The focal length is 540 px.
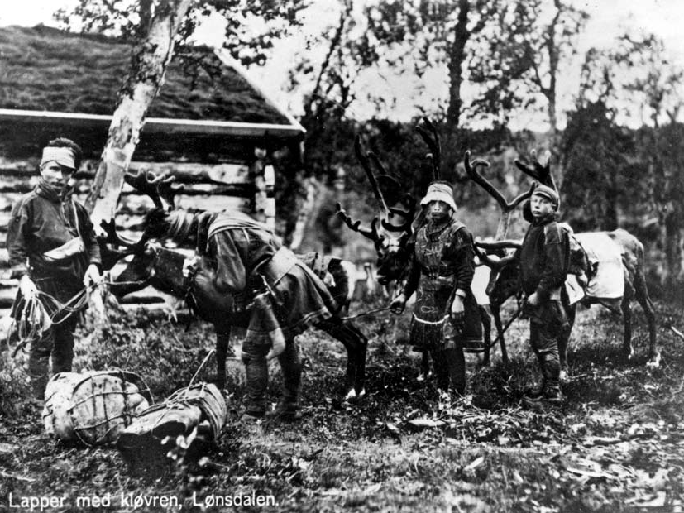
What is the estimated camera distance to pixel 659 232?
6924mm

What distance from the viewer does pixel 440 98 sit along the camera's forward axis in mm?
6903

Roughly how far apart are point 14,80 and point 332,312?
13.4ft

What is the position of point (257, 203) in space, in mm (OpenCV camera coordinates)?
(-1008, -638, 6510)

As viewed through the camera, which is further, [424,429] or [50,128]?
[50,128]

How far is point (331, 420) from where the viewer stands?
471cm

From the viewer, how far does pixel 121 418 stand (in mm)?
4351

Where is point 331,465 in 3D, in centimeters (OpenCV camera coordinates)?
(-8, 159, 414)

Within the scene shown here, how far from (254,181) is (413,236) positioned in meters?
2.28

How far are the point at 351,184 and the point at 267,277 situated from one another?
5.33 metres

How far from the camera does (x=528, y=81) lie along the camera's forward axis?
7461 mm

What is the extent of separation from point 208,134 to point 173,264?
183 centimetres

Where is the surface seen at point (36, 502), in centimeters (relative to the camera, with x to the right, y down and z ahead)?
(-221, 178, 395)

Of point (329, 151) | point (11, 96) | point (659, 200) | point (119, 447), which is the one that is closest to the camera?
point (119, 447)

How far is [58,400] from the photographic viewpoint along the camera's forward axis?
4.27 m

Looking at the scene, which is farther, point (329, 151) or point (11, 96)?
point (329, 151)

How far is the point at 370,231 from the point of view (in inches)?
231

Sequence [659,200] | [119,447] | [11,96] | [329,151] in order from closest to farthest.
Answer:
[119,447] → [11,96] → [659,200] → [329,151]

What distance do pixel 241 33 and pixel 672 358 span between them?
18.1ft

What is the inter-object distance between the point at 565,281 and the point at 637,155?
11.0ft

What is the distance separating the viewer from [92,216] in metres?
5.59

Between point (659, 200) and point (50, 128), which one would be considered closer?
point (50, 128)

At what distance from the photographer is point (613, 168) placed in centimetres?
816
